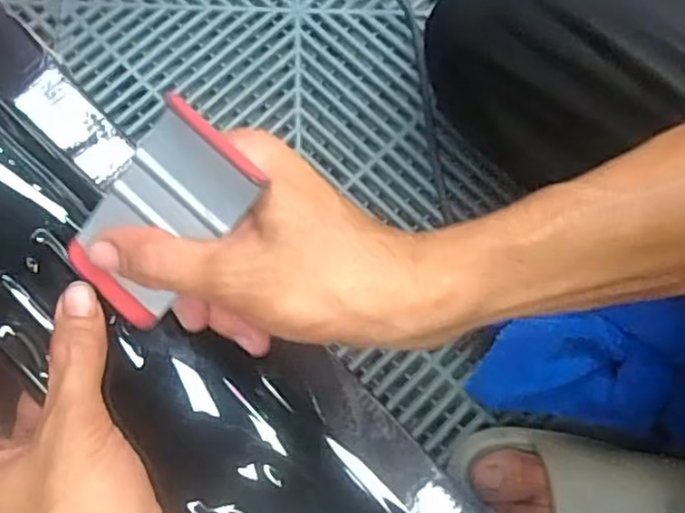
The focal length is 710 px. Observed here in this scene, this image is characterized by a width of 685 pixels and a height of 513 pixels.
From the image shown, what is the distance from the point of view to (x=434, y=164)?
581 mm

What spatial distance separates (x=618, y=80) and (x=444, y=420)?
9.82 inches

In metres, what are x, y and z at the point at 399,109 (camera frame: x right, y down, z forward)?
(0.041, -0.119, 0.593)

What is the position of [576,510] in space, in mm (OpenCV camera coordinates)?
(141, 158, 456)

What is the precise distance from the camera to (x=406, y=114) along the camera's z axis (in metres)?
0.59

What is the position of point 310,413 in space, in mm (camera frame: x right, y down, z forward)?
(-18, 79, 354)

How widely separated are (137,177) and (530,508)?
34.3cm

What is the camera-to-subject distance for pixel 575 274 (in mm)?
282

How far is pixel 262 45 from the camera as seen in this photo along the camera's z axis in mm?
595

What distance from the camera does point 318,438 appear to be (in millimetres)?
352

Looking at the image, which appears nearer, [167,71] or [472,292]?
[472,292]

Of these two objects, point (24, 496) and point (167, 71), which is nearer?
point (24, 496)

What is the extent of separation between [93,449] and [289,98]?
0.40m

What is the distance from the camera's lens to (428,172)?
1.897 ft

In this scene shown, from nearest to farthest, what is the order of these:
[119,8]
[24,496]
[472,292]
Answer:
[24,496]
[472,292]
[119,8]

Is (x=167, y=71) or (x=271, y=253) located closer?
(x=271, y=253)

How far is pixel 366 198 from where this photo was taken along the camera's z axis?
56.4 centimetres

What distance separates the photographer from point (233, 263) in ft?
0.84

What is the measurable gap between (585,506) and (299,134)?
332 mm

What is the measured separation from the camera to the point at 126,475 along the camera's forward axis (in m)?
0.24

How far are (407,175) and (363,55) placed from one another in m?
0.11

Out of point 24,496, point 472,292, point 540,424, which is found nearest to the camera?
point 24,496

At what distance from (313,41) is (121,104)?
168 millimetres
